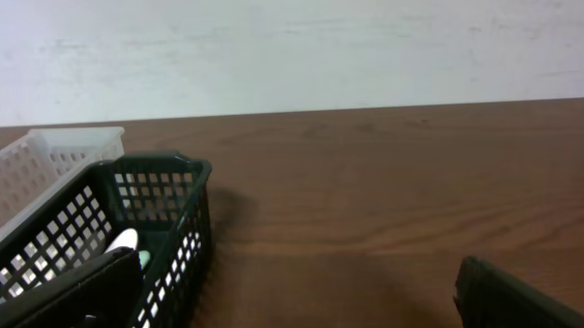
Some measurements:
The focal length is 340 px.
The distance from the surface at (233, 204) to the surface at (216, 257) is 81 millimetres.
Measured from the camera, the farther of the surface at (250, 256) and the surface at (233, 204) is the surface at (233, 204).
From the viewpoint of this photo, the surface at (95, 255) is 323 millimetres away.
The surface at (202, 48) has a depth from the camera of 545 millimetres.
